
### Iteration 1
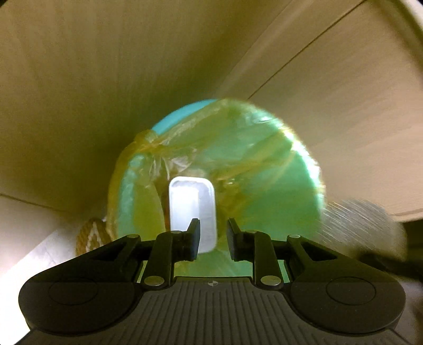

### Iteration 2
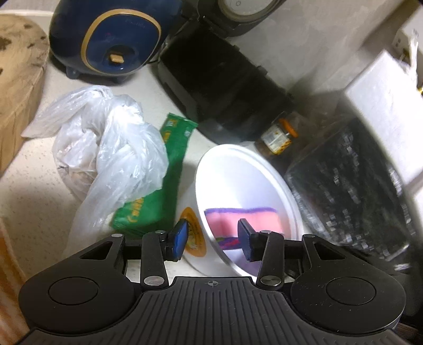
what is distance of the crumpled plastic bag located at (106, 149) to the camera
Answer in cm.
14.4 cm from the camera.
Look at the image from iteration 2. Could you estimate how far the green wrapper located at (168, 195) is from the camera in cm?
22.0 cm from the camera.
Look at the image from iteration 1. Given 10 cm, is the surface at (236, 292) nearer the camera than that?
Yes
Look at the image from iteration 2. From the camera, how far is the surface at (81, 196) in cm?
The surface at (81, 196) sits about 15.2 cm away.
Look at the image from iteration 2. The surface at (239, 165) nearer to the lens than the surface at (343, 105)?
Yes
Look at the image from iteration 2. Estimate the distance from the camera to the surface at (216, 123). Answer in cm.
It's roughly 35.5 cm from the lens.
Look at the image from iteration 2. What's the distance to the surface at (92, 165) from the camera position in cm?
Close to 15.5 cm.
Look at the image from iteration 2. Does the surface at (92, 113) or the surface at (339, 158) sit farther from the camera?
The surface at (339, 158).
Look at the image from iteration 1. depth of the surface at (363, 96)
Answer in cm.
Depth: 20.4 cm.
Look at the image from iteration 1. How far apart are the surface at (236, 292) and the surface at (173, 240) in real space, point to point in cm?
About 4.8 cm apart.
